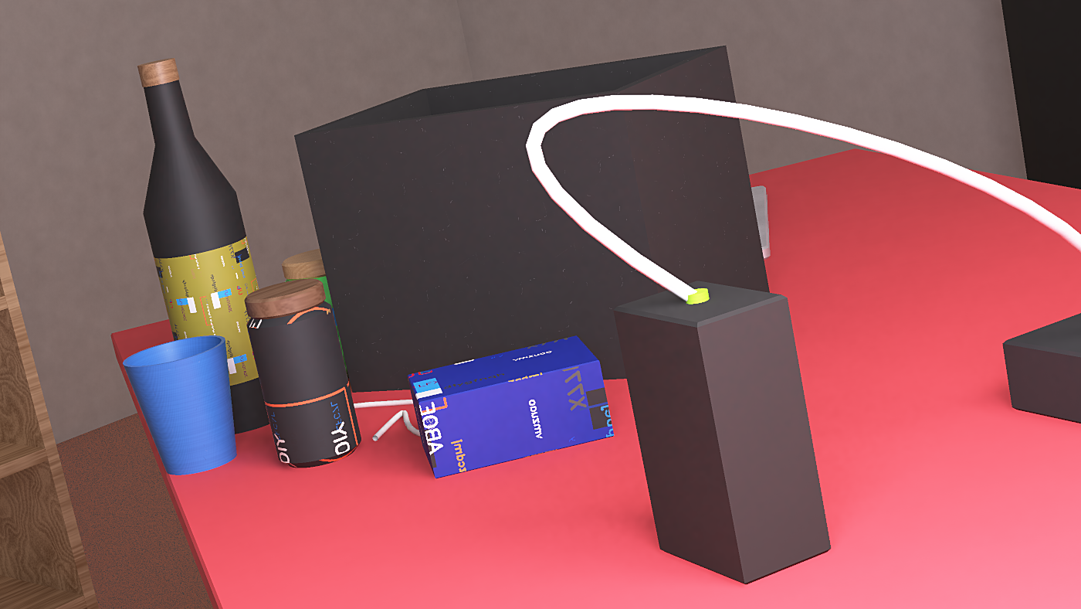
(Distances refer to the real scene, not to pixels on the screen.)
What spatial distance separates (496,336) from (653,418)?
0.480m

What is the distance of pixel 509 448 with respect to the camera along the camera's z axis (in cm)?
134.6

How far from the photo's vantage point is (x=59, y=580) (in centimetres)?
258.8

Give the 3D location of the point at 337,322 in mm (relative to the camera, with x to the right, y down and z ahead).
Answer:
(-168, 15, 1617)

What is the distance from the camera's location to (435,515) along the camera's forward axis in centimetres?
126.3

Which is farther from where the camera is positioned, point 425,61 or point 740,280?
point 425,61

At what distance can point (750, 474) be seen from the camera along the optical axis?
3.388 feet

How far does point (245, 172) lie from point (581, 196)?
4263 mm

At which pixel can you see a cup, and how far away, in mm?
(186, 402), 1462 mm

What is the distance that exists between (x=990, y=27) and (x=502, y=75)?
5.875ft

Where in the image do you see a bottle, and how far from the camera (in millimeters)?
(199,241), 1539 millimeters

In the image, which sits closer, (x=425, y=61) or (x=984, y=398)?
(x=984, y=398)

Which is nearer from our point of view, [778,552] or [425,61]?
[778,552]

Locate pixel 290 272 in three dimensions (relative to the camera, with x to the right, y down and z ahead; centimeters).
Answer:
(-21.3, -2.7, 166.7)

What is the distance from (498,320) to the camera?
1.540m

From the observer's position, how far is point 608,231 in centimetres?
104.4

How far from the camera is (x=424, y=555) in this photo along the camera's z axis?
1.191 meters

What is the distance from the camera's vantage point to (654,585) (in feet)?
3.499

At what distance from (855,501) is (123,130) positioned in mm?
4462
